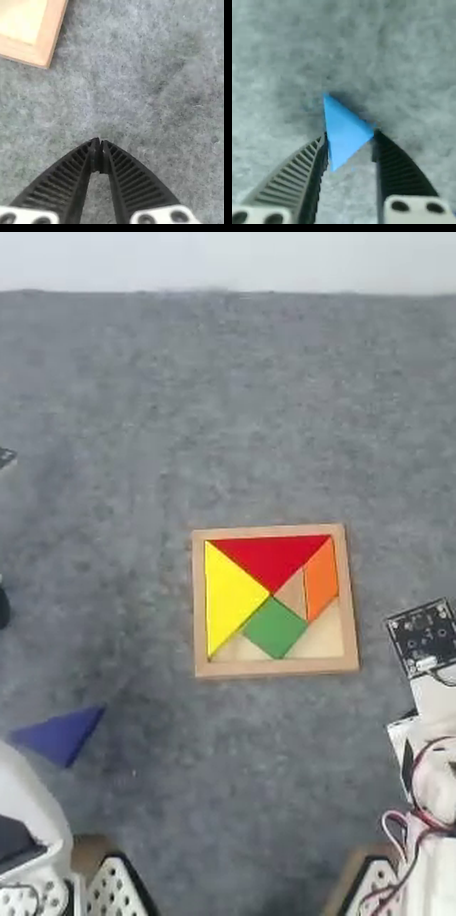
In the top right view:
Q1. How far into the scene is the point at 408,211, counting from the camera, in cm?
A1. 7.2 cm

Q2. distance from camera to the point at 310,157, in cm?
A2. 10.3 cm

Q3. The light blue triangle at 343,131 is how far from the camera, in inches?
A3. 4.2 in

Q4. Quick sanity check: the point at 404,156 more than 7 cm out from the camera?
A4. yes

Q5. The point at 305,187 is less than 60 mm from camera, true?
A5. no

